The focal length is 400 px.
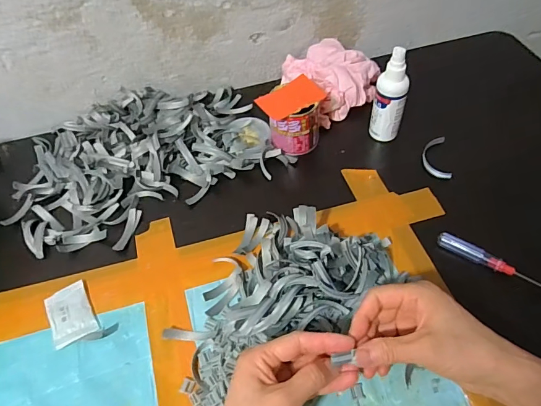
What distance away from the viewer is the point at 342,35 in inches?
24.36

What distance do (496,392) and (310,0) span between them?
1.690 feet

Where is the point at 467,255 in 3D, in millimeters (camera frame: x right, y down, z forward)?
(215, 58, 426)

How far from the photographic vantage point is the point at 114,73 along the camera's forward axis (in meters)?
0.568

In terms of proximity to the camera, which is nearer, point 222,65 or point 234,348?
point 234,348

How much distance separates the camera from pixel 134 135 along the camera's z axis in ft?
1.741

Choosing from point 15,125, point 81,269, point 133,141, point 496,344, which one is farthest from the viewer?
point 15,125

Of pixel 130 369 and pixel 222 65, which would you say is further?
pixel 222 65

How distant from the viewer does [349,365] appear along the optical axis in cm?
32.8

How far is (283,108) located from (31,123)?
0.365 m

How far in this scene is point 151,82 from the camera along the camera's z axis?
591 millimetres

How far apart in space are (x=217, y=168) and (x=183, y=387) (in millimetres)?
258

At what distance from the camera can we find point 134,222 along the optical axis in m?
0.491

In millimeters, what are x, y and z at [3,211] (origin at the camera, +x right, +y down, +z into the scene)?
(-319, 10, 504)

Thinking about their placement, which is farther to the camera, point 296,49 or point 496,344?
point 296,49

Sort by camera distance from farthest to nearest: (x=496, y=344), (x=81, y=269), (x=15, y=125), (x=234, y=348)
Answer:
(x=15, y=125), (x=81, y=269), (x=234, y=348), (x=496, y=344)

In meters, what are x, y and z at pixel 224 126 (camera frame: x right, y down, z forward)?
(-0.062, -0.104, 0.555)

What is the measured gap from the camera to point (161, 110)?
557 mm

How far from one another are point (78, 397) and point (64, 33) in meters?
0.412

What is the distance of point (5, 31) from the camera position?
49.3 centimetres

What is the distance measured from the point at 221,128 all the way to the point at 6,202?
279 millimetres

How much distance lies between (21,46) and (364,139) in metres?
0.456

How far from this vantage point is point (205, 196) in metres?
0.515
